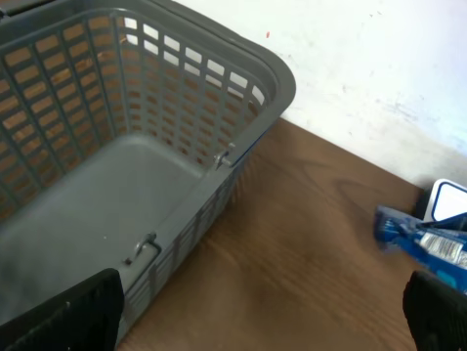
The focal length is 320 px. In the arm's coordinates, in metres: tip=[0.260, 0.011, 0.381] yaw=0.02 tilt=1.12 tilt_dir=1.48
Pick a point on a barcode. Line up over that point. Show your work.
Barcode: at (443, 247)
Where the gripper would land: below the picture
Offset right in the picture ≈ 0.179 m
Offset up in the picture ≈ 0.079 m
Picture right, in the arm's axes = (cos(yaw), sin(yaw)) = (cos(0.02), sin(0.02)) = (1.000, 0.020)
Picture up, in the arm's axes = (-sin(yaw), cos(yaw)) = (-0.020, 1.000)
Move = offset right · picture right + offset up · picture up = 0.179 · (1.000, 0.020) + 0.079 · (-0.020, 1.000) = (0.177, 0.083) m
New position = tip + move = (0.260, 0.011) + (0.177, 0.083) = (0.437, 0.094) m
Distance to move = √(0.177² + 0.083²) = 0.195 m
Lined up to begin with (within 0.02 m)? 0.195 ≥ 0.02, so no
